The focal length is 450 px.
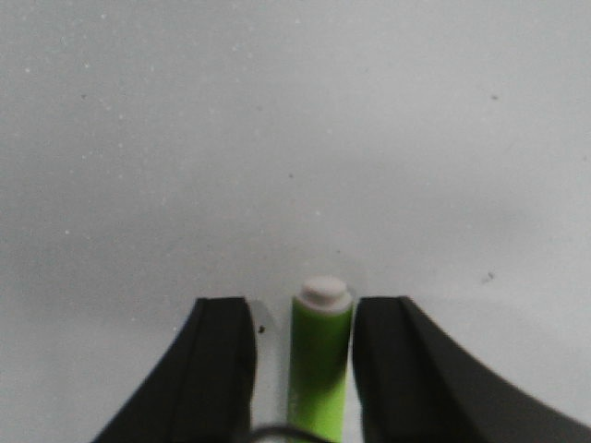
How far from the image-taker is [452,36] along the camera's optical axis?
113 millimetres

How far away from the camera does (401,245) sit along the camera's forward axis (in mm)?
125

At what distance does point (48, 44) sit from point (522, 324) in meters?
0.145

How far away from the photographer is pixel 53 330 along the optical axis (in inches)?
4.95

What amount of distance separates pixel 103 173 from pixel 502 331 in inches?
4.65

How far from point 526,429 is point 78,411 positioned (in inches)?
4.65

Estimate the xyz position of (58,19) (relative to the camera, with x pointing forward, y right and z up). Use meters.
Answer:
(0.109, -0.055, 0.045)

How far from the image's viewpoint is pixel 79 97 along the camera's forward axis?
0.113 metres

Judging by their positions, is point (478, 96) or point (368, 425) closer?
point (368, 425)

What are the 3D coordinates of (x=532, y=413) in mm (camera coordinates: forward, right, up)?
(71, 37, -31)

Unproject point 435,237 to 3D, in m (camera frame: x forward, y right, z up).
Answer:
(0.125, 0.039, -0.007)

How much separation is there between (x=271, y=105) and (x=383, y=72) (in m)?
0.029

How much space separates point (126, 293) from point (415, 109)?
0.298ft

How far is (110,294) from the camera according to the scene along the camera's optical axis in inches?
4.89

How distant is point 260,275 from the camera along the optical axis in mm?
125

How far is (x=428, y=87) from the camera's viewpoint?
0.116 m

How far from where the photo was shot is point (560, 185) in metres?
0.123

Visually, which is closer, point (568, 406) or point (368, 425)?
point (368, 425)

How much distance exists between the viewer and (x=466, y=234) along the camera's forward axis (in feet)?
0.409

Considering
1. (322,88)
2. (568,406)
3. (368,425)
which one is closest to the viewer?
(368,425)

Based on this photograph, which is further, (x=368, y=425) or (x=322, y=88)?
(x=322, y=88)

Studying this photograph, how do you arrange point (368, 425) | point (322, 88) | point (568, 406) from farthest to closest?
point (568, 406) → point (322, 88) → point (368, 425)

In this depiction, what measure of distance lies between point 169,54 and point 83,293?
0.067 metres
